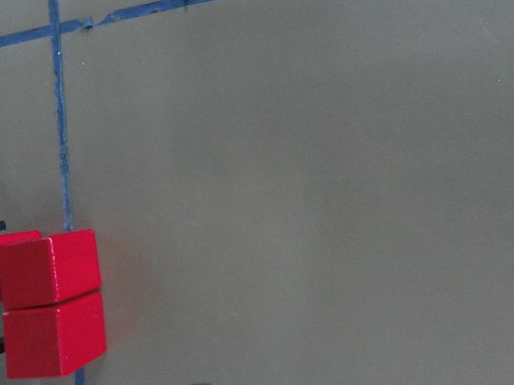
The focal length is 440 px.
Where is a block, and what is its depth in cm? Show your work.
Pixel: (51, 270)
Opposite edges: (43, 238), (54, 303)
Size in pixels = sqrt((54 - 43)**2 + (303 - 238)**2) = 66 px
Actual size ~ 4.8 cm
Depth = focal length * actual size / size in pixels = 440 * 4.8 / 66 = 32.0 cm
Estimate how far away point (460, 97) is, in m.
0.315
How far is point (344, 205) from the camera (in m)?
0.329
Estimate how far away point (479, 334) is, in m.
0.305
